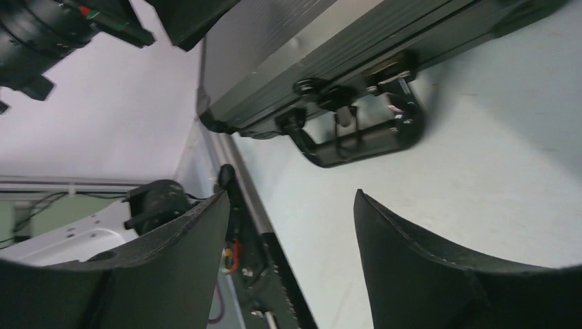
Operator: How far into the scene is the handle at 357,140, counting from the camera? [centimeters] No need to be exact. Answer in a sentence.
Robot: The handle at 357,140 appears at a camera distance of 26 cm.
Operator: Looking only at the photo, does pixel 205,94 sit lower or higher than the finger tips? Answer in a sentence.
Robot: In the photo, pixel 205,94 appears higher than the finger tips.
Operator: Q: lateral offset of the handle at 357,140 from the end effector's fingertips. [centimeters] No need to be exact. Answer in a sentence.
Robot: I need to move sideways to line up with the handle at 357,140, and the move is 6 cm right.
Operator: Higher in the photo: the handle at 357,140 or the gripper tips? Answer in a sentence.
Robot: In the photo, the handle at 357,140 appears higher than the gripper tips.
